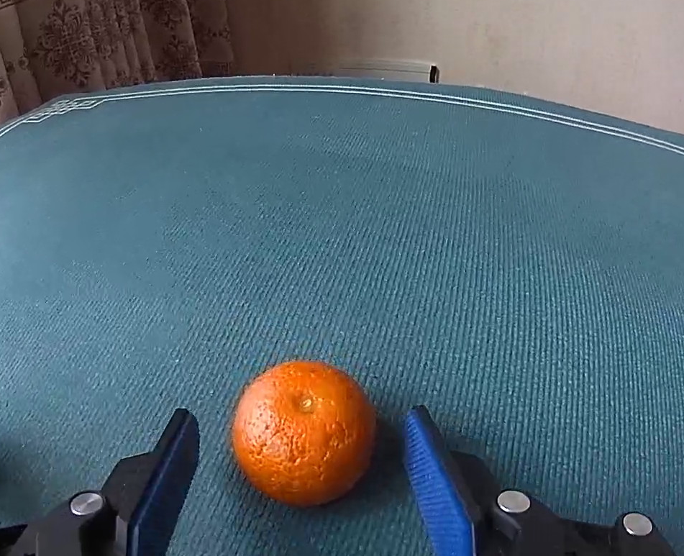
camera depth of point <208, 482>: 12.0 cm
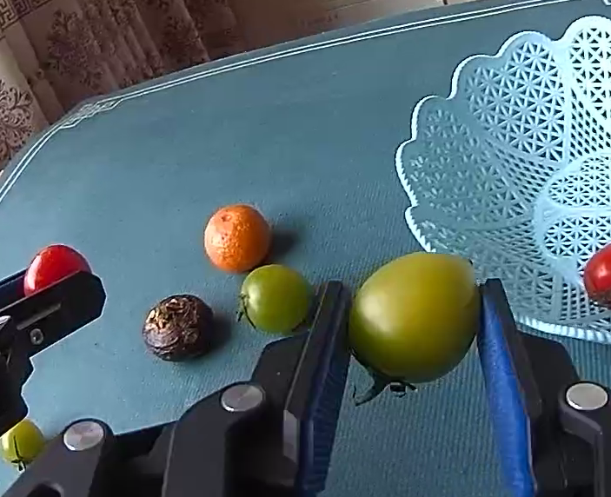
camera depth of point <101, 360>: 31.5 cm
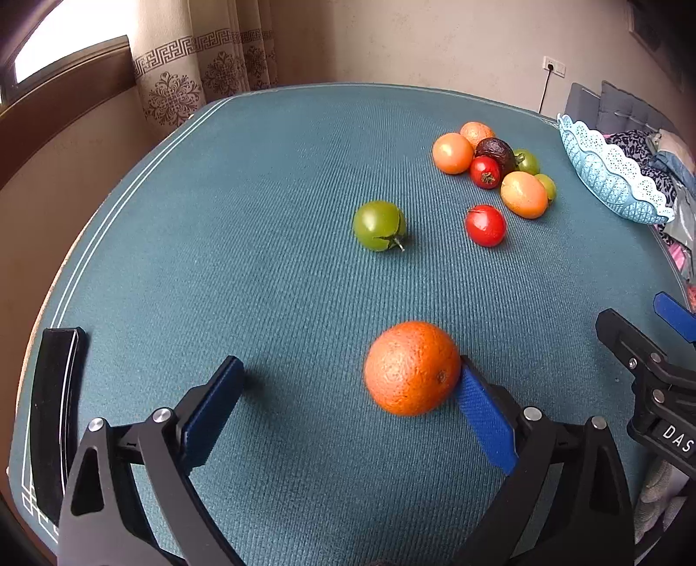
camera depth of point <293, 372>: 11.9 cm
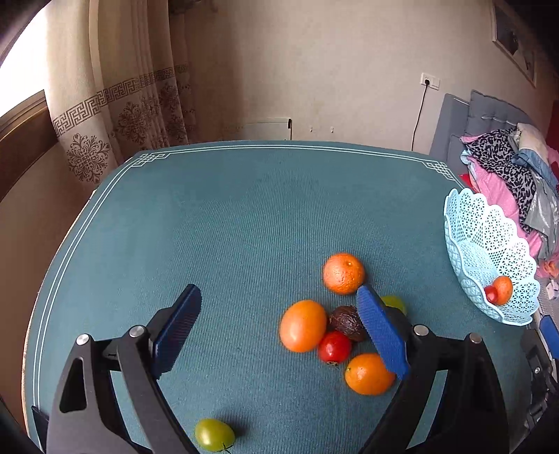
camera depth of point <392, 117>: 116.9 cm
